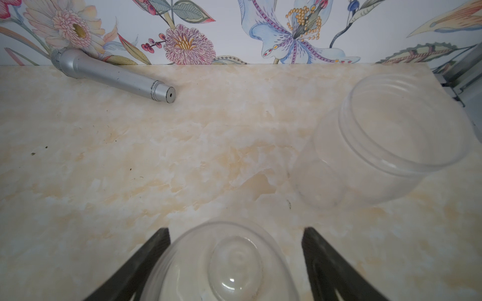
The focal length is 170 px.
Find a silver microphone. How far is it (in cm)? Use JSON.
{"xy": [71, 61], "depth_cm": 28.3}
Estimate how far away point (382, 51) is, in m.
0.274
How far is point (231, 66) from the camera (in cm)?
31.2
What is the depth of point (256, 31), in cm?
26.2
